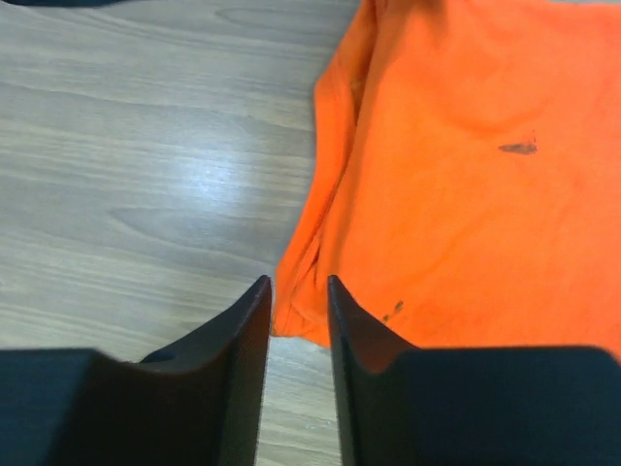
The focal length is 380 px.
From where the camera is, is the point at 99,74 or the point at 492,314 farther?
the point at 99,74

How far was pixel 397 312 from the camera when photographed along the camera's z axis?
0.742 ft

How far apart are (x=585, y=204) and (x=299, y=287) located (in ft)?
0.572

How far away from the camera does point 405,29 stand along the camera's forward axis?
0.203 metres

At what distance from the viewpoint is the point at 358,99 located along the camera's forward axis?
226 millimetres

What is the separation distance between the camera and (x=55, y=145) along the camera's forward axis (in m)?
0.276

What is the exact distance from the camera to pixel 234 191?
257 millimetres

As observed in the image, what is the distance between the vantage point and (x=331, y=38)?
24.8 cm

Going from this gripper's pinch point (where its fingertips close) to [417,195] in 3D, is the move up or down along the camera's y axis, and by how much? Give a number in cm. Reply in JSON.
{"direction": "up", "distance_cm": 4.3}

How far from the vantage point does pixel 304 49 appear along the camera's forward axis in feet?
0.822

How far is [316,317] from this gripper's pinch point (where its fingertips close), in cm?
9.1

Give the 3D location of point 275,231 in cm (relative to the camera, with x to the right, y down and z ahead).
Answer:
(-2.5, -0.2, 25.3)

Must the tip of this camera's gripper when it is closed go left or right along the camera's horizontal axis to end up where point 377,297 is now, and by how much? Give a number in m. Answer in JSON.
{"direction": "right", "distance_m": 0.044}

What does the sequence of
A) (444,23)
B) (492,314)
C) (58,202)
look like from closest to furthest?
(444,23) → (492,314) → (58,202)

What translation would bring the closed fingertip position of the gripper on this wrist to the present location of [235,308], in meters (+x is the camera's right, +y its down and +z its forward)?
(-0.016, 0.001, -0.039)

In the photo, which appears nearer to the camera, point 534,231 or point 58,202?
point 534,231

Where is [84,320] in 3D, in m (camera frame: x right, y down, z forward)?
(-0.165, 0.062, 0.272)

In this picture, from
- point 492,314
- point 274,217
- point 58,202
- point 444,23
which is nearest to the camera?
point 444,23

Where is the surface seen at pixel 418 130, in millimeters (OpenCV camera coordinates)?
(61, -60, 218)

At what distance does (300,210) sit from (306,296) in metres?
0.056

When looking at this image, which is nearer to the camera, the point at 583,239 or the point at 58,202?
the point at 583,239

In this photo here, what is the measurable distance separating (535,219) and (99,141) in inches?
11.54

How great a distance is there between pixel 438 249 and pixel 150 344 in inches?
8.00

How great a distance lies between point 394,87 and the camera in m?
0.211

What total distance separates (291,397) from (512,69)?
24.1 cm

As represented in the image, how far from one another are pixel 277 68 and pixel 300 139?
0.051m

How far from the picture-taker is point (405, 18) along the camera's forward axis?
20.3cm
